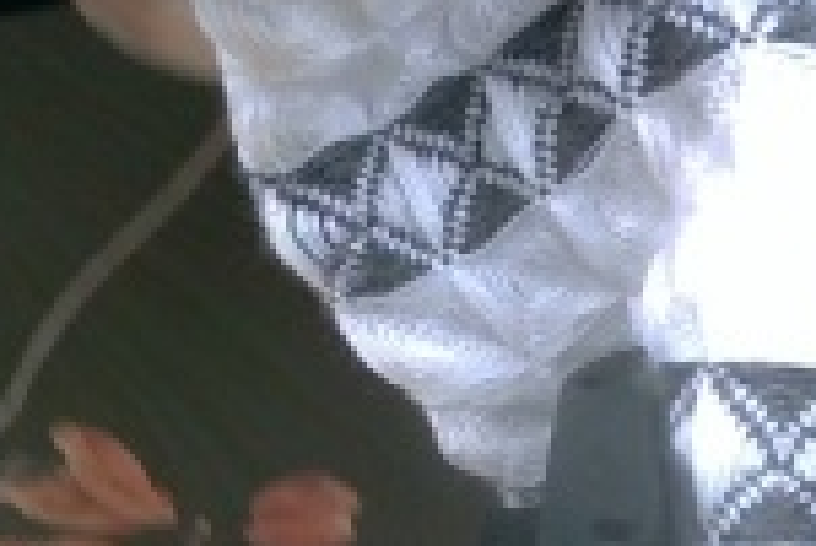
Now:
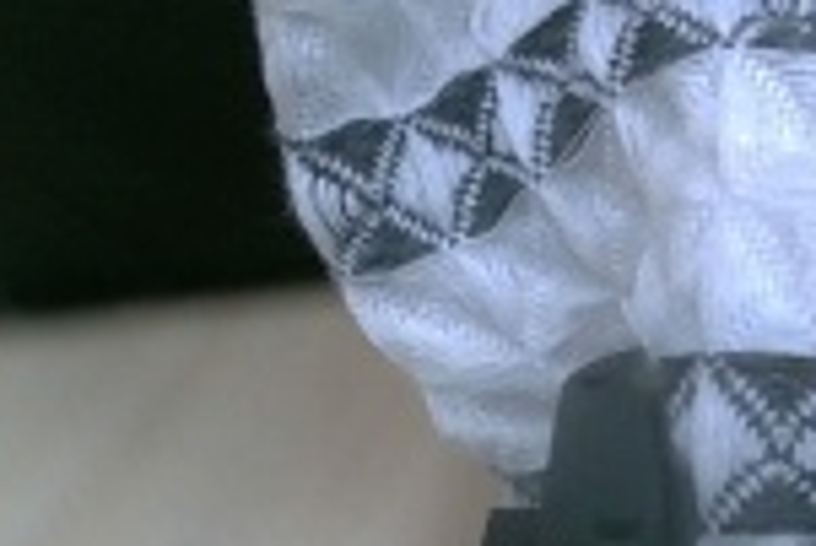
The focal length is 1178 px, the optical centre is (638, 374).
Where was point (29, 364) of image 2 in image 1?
out of view
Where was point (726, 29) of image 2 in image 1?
moved
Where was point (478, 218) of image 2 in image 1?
moved
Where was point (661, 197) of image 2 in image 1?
moved
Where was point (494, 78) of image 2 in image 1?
moved
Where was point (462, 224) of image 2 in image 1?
moved
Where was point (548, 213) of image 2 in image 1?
moved
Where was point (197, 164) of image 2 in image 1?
out of view
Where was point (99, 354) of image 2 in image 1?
out of view
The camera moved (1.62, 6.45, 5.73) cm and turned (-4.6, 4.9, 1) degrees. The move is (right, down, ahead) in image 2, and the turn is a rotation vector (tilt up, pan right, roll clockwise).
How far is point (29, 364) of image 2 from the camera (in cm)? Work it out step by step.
Match in image 1: out of view, so can't triangulate
Depth ≈ 17.0 cm
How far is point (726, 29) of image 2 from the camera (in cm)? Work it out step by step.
Match in image 1: it moved, so can't triangulate
Depth ≈ 8.8 cm
